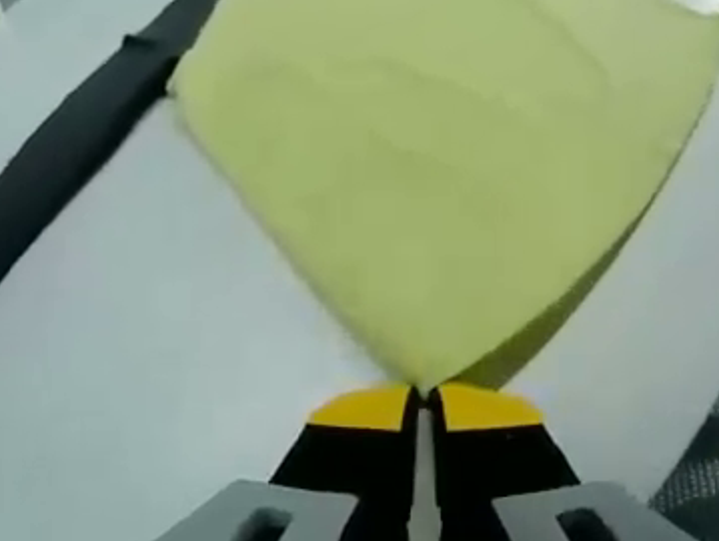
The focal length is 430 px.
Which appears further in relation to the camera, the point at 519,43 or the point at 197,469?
the point at 519,43

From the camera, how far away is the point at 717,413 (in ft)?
0.384

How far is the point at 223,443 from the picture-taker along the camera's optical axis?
14.7 centimetres

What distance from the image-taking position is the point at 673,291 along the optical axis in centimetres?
14.2

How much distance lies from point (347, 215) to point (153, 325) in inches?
3.96

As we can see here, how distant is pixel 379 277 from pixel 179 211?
10.8 centimetres

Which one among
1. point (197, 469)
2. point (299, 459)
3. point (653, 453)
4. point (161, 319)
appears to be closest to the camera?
point (299, 459)

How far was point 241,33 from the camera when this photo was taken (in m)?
0.263

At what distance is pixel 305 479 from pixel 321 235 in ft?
0.390

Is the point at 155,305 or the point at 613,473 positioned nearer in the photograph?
the point at 613,473

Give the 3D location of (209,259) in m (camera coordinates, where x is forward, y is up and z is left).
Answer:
(0.184, 0.003, 0.068)

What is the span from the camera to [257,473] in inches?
5.53

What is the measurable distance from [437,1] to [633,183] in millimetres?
191

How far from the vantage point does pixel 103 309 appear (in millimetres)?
181

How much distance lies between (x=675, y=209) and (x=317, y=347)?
171 millimetres

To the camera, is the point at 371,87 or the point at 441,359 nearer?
the point at 441,359

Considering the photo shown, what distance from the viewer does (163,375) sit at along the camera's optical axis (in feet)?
0.532

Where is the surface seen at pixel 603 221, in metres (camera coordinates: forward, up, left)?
(0.160, 0.018, -0.104)

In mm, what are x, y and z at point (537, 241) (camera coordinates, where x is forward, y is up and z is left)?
(161, 10, -72)

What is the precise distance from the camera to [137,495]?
140mm

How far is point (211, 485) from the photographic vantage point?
14.0 cm

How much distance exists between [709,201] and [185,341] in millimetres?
251

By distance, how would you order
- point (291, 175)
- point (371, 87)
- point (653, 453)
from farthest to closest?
point (371, 87) > point (291, 175) > point (653, 453)
